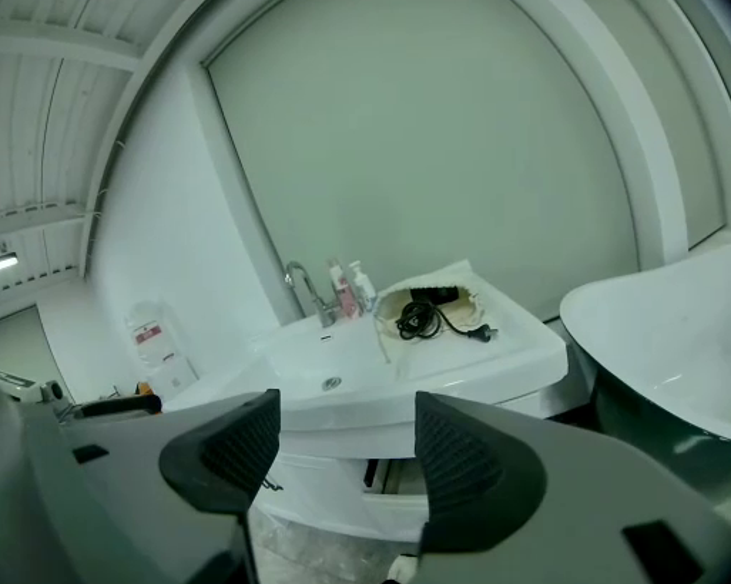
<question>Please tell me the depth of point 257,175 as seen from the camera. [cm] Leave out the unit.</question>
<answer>88.3</answer>
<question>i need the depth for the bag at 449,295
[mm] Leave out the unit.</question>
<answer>468</answer>
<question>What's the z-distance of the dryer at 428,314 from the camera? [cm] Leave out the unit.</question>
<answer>43.0</answer>
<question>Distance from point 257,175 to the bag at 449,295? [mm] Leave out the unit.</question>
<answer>1000</answer>
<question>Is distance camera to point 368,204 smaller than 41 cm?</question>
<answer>no</answer>
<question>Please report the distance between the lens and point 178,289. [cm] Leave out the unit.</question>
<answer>102.7</answer>
